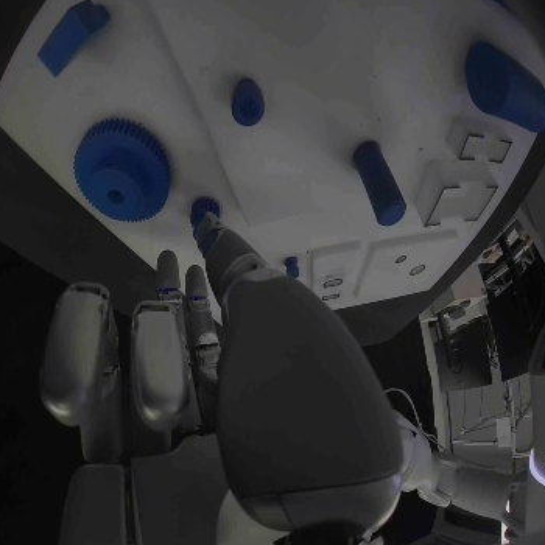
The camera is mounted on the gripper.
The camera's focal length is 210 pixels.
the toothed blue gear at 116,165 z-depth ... 8.7 centimetres
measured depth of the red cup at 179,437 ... not found
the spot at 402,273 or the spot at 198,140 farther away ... the spot at 402,273
